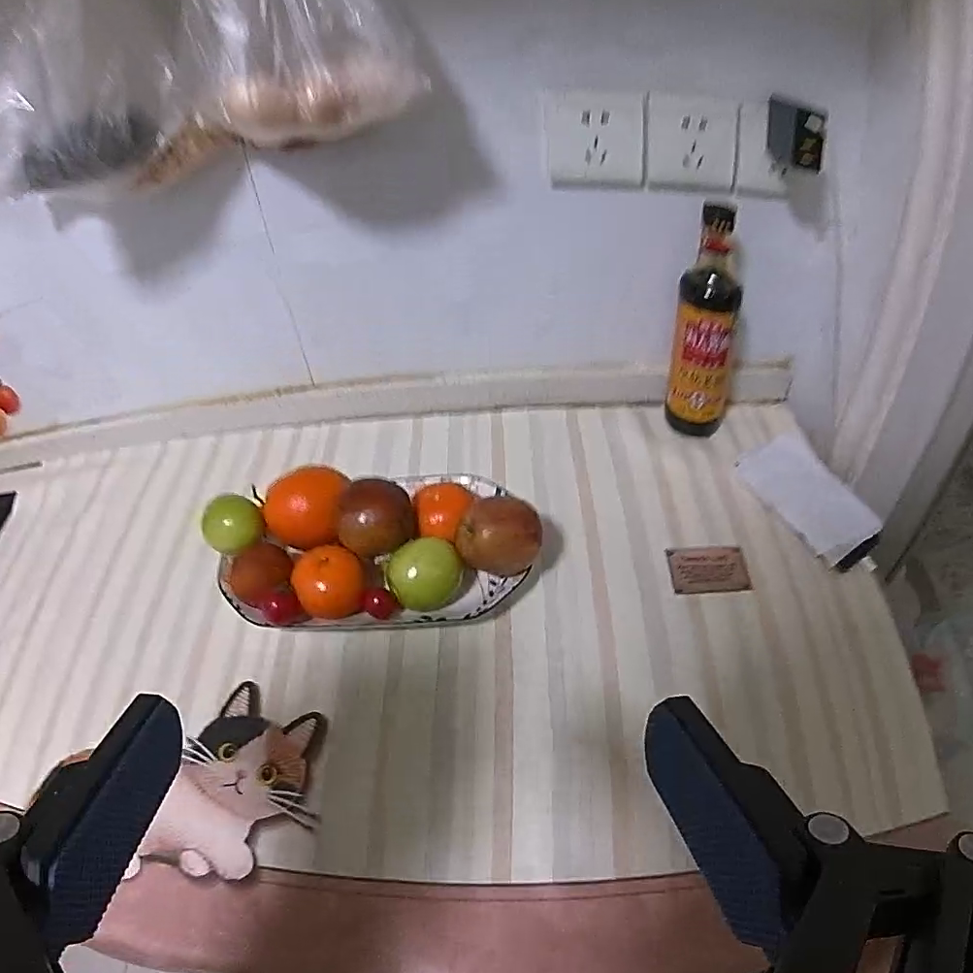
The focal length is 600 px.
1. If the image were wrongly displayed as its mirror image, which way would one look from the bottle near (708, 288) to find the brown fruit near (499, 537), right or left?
right
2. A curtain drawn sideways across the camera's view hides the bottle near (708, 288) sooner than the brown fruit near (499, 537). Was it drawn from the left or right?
right
